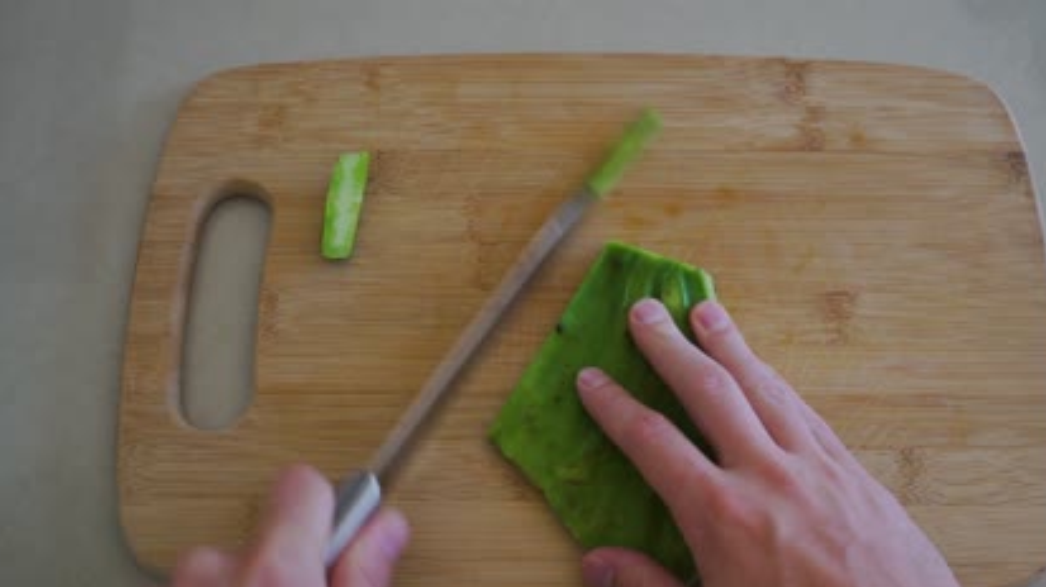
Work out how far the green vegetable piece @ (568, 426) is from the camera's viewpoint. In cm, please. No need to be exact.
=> 40 centimetres
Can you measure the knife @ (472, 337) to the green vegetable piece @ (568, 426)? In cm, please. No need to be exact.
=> 5 centimetres
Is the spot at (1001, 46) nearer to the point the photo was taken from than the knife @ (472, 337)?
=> nope
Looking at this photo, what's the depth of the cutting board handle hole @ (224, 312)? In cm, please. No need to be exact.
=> 44 centimetres
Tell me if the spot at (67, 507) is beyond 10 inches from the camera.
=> yep
